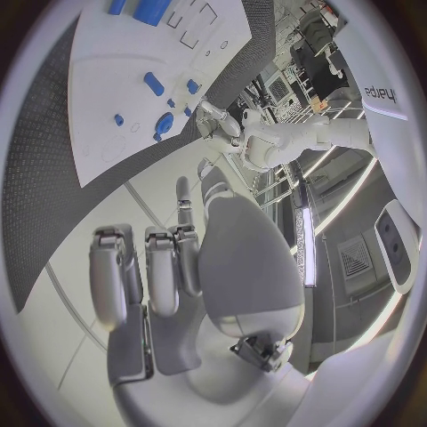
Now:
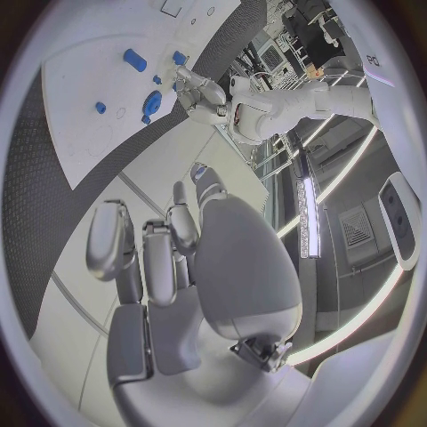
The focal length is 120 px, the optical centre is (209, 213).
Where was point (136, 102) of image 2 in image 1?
[150, 120]
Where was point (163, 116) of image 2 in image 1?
[173, 136]
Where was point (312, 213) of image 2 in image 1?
[310, 243]
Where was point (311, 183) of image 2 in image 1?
[310, 213]
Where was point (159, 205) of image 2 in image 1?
[161, 220]
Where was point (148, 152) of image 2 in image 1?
[154, 167]
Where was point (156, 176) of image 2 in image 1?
[159, 191]
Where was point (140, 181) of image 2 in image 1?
[144, 194]
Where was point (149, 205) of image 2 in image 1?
[151, 218]
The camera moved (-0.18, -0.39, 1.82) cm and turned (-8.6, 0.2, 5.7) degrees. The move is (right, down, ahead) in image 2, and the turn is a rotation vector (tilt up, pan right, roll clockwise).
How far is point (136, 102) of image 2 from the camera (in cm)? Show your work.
Match in image 1: (150, 120)
Lens distortion: too large to triangulate
Depth by eye ≈ 19.9 cm
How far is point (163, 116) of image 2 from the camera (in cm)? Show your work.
Match in image 1: (173, 136)
Lens distortion: too large to triangulate
Depth by eye ≈ 37.6 cm
